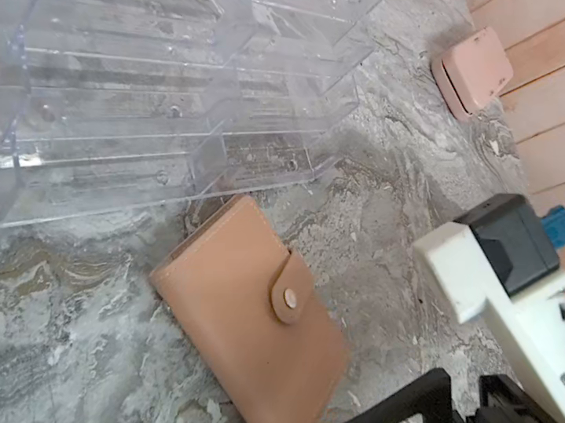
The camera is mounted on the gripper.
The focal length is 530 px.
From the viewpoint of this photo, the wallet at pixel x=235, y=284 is 26.0 cm away.
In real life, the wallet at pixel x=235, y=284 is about 10.8 cm long.
